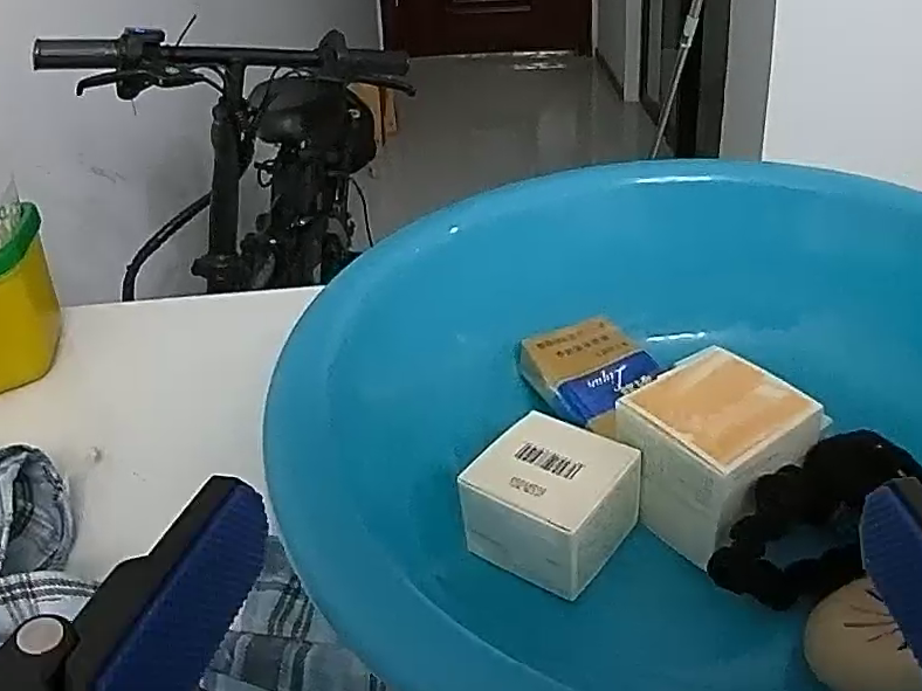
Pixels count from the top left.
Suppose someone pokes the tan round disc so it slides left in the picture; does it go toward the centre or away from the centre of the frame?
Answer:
toward the centre
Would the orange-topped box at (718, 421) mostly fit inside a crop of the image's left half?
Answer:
no
